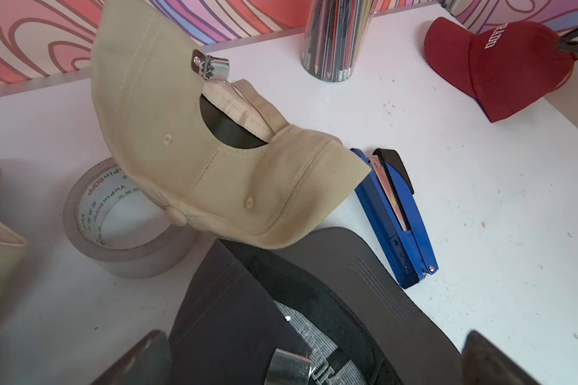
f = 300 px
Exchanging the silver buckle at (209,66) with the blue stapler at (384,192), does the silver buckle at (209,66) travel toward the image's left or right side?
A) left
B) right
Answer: B
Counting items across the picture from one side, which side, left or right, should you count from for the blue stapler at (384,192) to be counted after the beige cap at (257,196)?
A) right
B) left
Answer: B
